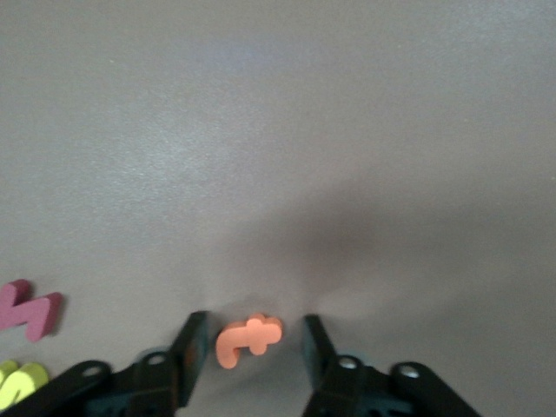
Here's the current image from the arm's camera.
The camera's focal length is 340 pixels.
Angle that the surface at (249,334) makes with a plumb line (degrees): 87 degrees
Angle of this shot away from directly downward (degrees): 4 degrees
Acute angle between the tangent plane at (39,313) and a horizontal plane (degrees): 1 degree
